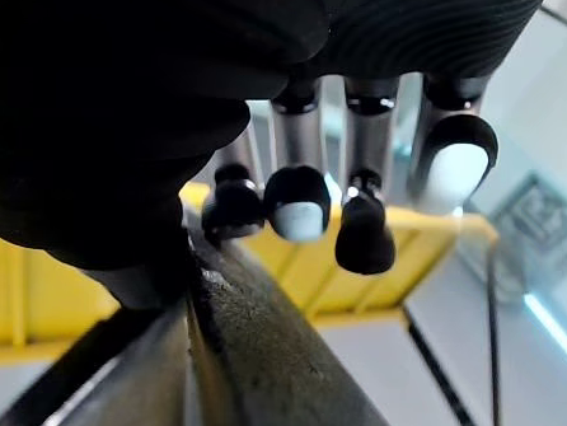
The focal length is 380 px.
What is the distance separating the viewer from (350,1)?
69 millimetres

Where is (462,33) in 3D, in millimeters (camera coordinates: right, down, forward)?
(39, -39, 84)

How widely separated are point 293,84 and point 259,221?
4.4 cm

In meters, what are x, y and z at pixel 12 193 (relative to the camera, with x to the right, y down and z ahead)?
(-0.045, -0.003, 0.067)

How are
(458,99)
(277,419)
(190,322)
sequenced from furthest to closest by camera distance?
(458,99)
(190,322)
(277,419)

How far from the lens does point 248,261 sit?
0.115 metres

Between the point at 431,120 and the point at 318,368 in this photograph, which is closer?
the point at 318,368

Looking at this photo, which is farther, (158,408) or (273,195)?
(273,195)

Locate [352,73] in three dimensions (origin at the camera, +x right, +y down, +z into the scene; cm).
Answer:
(1.7, -3.4, 9.3)

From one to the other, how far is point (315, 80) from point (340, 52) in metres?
0.031

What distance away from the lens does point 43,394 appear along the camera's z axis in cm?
6.5

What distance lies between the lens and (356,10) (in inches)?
2.85

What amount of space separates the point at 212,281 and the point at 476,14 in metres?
0.079

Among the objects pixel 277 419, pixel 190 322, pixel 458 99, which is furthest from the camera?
pixel 458 99

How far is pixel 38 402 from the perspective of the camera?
0.208 feet

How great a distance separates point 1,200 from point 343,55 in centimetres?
7.1

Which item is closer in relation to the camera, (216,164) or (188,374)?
(188,374)

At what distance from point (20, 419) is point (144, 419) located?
21 millimetres

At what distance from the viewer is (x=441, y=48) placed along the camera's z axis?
0.088 meters

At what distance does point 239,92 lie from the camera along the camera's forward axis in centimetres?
6.8

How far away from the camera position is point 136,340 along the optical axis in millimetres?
73

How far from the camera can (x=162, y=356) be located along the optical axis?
0.068m
